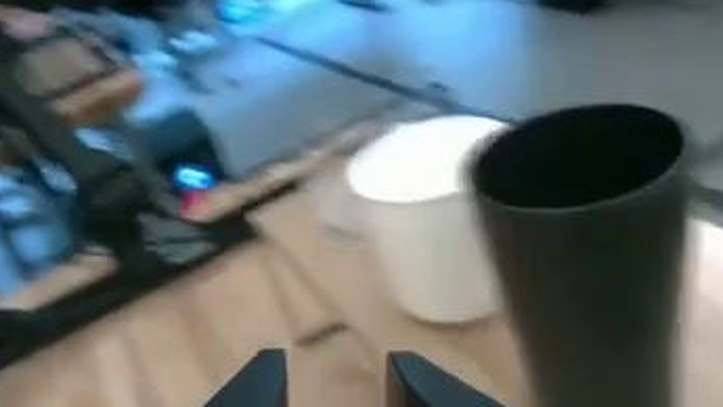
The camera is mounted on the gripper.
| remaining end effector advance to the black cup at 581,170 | 0.171 m |
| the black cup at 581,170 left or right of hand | right |
